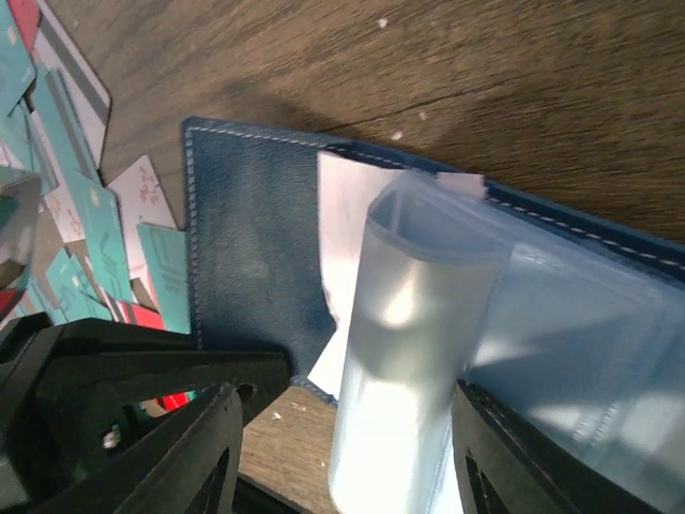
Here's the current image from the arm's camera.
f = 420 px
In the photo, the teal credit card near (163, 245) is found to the left of the gripper.
